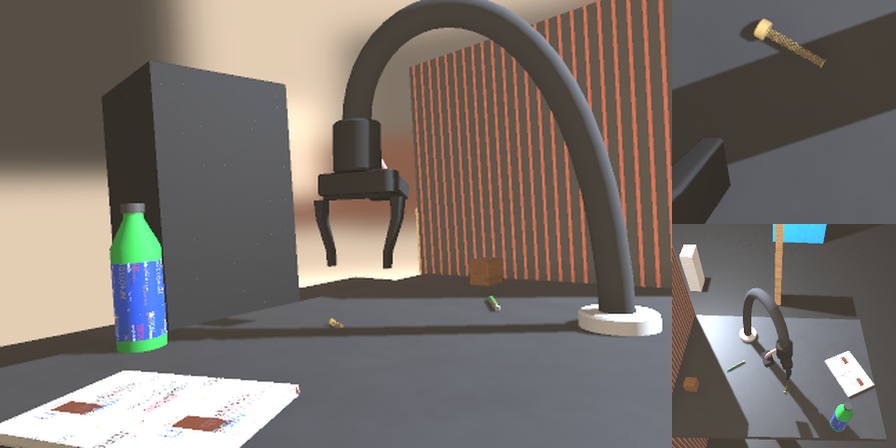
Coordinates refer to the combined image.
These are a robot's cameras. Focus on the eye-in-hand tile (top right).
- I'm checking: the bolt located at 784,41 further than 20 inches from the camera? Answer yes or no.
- No
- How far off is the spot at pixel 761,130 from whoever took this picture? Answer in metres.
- 0.232 metres
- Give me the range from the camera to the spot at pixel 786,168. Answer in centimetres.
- 24.0 centimetres
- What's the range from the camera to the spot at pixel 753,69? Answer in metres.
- 0.216 metres
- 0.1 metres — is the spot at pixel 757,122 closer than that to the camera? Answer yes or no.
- No
